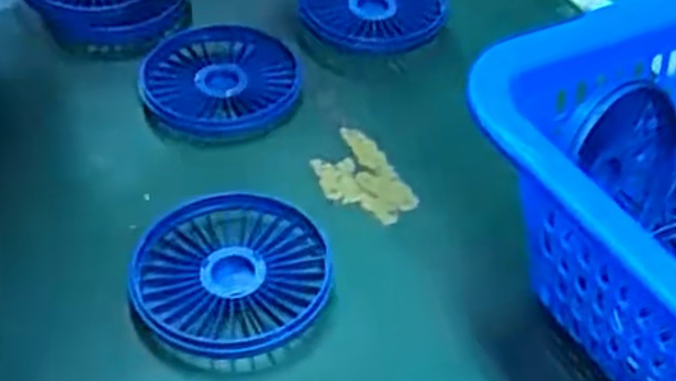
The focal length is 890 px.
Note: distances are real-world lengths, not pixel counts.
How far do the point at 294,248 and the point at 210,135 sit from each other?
0.308 feet

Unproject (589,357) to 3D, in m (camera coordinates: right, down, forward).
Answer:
(0.109, 0.072, 0.385)

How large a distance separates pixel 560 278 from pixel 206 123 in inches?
8.19

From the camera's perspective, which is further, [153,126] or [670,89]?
[153,126]

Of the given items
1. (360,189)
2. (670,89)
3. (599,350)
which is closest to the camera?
(599,350)

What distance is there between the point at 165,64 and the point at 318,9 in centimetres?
9.5

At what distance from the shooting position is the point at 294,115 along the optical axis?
1.620 feet

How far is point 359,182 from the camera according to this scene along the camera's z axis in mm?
461

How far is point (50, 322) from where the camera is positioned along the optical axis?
398mm

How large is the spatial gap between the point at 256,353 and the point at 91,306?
85 millimetres

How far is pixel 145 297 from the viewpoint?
389 millimetres

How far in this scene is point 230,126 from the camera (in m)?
0.474

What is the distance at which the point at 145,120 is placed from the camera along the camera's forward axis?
487 mm

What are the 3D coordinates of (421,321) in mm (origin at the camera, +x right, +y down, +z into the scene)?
(38, 59, 402)

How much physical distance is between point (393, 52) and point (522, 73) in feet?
0.592

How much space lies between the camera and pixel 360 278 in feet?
1.362

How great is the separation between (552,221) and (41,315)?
0.751 ft

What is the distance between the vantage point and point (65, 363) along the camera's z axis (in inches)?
14.91

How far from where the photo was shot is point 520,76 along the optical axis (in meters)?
0.351

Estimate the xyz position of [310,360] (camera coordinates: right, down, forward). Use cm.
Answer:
(-1.2, 7.3, 38.2)

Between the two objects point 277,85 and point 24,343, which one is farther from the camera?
point 277,85

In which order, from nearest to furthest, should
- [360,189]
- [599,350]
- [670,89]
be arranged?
[599,350], [670,89], [360,189]

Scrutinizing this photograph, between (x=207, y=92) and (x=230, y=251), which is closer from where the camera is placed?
(x=230, y=251)
